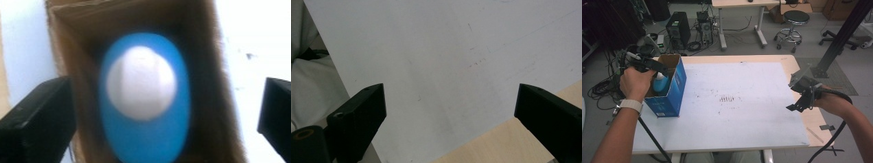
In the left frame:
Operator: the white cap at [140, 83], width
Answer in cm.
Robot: 3.2 cm
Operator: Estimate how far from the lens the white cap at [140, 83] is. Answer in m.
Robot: 0.112 m
